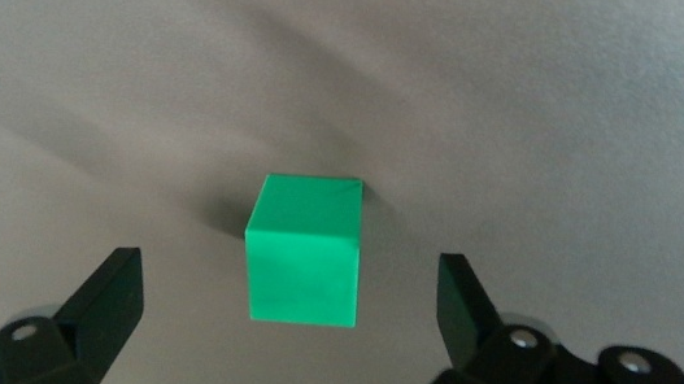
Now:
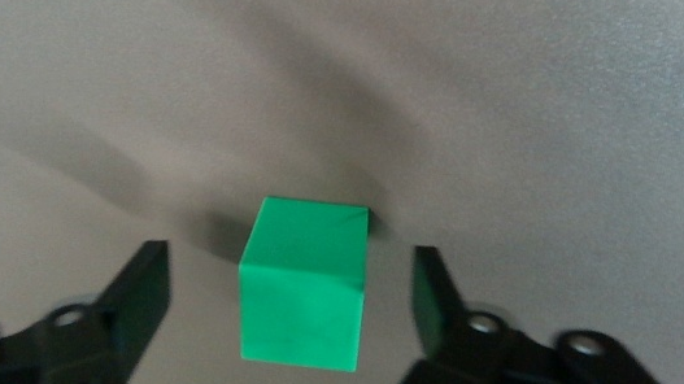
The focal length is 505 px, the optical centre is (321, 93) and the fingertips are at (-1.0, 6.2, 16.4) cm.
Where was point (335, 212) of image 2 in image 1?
[332, 184]
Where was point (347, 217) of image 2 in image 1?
[343, 188]
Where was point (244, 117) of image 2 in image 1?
[245, 100]
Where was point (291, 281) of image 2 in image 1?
[292, 246]
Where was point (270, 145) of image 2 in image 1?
[270, 126]
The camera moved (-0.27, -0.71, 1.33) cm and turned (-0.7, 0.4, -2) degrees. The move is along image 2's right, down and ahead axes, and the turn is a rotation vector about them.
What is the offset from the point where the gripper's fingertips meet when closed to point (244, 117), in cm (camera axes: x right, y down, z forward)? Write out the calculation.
Same point in image 1: (245, 100)
Lens distortion: small
Corrected for the turn = (245, 100) rotated by (0.7, -0.4, 2) degrees = (241, 91)
Parallax in y = 91 − 117 = -26 px
Pixels from centre = 91 − 93 = -2 px
Depth = (focal length × move down − pixels from centre × move ahead) ÷ parallax = (505 × (-0.71) − (-2) × 1.33) ÷ (-26) = (-358.55 − (-2.66)) ÷ (-26) = -355.89 ÷ (-26) = 13.7 cm
Right of the camera = (x − centre x) × depth ÷ focal length = (244 − 321) × 13.7 ÷ 505 = -2.1 cm
Down from the camera = (y − centre y) × depth ÷ focal length = (117 − 93) × 13.7 ÷ 505 = 0.7 cm
From the fingertips = (right, down, depth) − fingertips = (-2.1, 0.7, 13.7) − (-1.0, 6.2, 16.4) = (-1.1, -5.5, -2.7) cm
Between the fingers? no
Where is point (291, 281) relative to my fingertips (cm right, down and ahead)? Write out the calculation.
Same point in image 1: (292, 246)
Lens distortion: small
Corrected for the turn = (292, 246) rotated by (0.7, -0.4, 2) degrees = (283, 238)
Parallax in y = 238 − 281 = -43 px
Pixels from centre = 238 − 93 = 145 px
Depth = (focal length × move down − pixels from centre × move ahead) ÷ parallax = (505 × (-0.71) − 145 × 1.33) ÷ (-43) = (-358.55 − 192.85) ÷ (-43) = -551.4 ÷ (-43) = 12.8 cm
Right of the camera = (x − centre x) × depth ÷ focal length = (291 − 321) × 12.8 ÷ 505 = -0.8 cm
Down from the camera = (y − centre y) × depth ÷ focal length = (281 − 93) × 12.8 ÷ 505 = 4.8 cm
From the fingertips = (right, down, depth) − fingertips = (-0.8, 4.8, 12.8) − (-1.0, 6.2, 16.4) = (0.2, -1.4, -3.6) cm
Between the fingers? maybe
